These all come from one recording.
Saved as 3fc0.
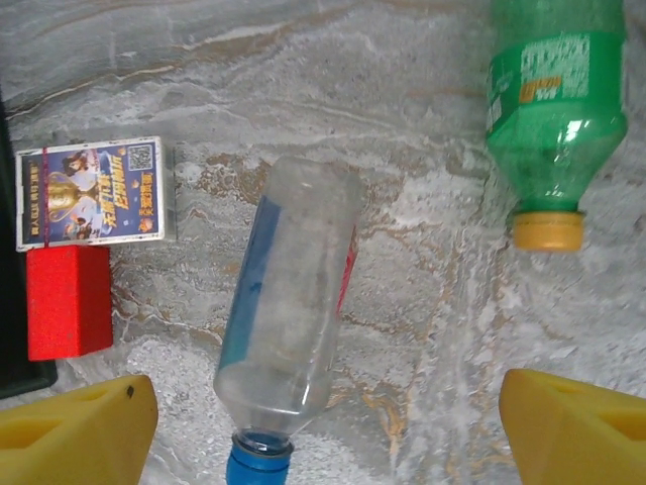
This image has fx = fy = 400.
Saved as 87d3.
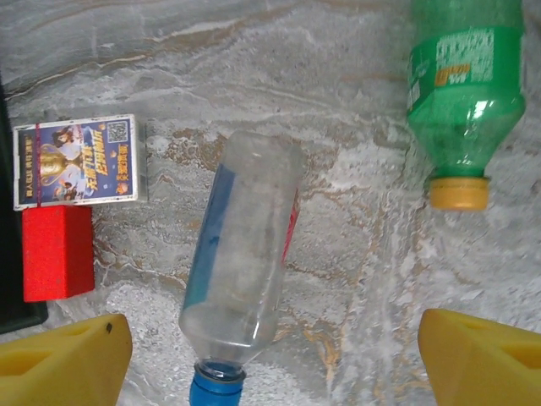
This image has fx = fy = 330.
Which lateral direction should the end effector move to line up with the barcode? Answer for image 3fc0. left
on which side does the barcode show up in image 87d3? left
